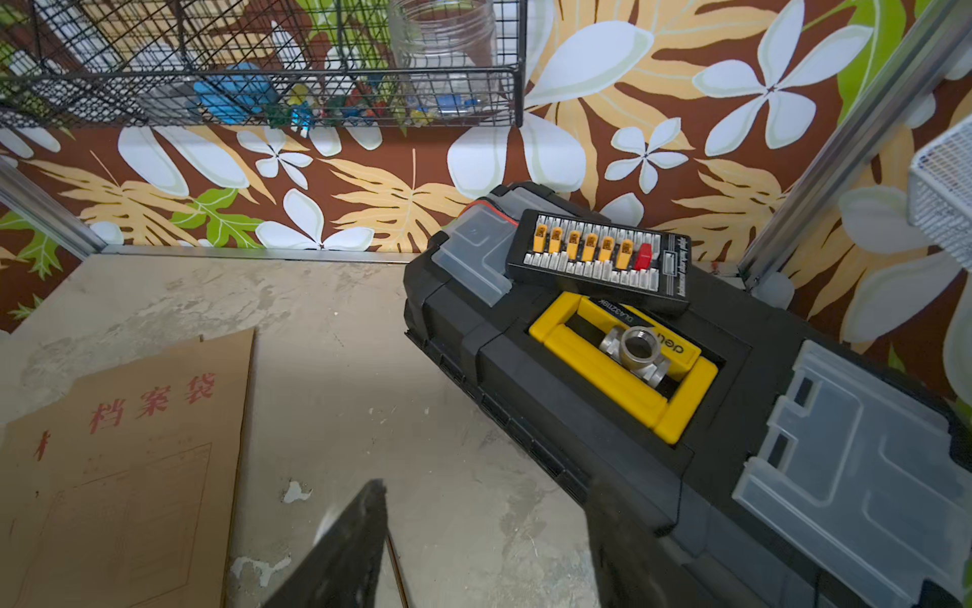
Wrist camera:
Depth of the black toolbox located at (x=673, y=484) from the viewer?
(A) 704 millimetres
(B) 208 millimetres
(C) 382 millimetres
(B)

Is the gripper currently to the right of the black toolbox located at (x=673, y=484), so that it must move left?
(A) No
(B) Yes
(A)

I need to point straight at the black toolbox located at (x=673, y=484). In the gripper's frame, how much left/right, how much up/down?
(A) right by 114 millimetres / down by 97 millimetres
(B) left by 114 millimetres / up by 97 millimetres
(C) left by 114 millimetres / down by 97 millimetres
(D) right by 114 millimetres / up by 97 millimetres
(A)

